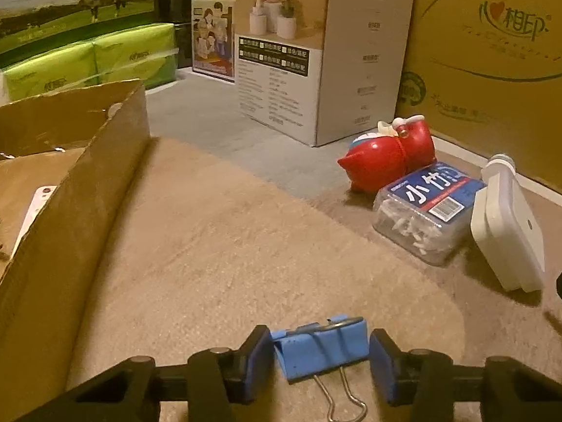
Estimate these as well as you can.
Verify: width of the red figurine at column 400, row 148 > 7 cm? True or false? False
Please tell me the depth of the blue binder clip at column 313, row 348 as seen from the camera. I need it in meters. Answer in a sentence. Seen from the camera, the blue binder clip at column 313, row 348 lies at a depth of 0.146 m.
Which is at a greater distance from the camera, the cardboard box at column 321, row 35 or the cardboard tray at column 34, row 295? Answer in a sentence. In terms of distance to the camera, between the cardboard box at column 321, row 35 and the cardboard tray at column 34, row 295 the larger belongs to the cardboard box.
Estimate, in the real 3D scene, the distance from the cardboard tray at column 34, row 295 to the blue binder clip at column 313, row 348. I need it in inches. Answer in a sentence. Taking depth into account, the cardboard tray at column 34, row 295 and the blue binder clip at column 313, row 348 are 4.8 in apart.
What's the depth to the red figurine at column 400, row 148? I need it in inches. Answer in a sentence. Looking through the camera, the red figurine at column 400, row 148 is about 9.3 in away.
